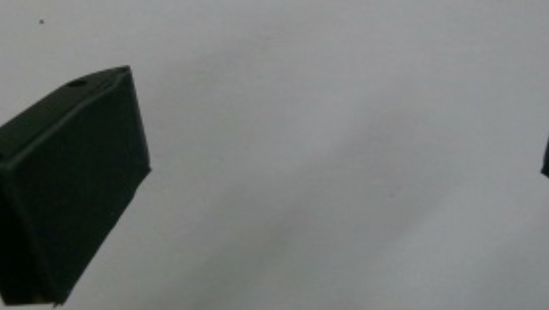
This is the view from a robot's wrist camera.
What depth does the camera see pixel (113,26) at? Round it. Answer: 19 centimetres
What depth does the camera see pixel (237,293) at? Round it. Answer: 15 centimetres
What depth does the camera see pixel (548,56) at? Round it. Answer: 18 centimetres
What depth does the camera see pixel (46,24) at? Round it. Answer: 19 centimetres
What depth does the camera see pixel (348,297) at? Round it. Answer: 14 centimetres
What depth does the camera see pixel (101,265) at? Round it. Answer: 15 centimetres
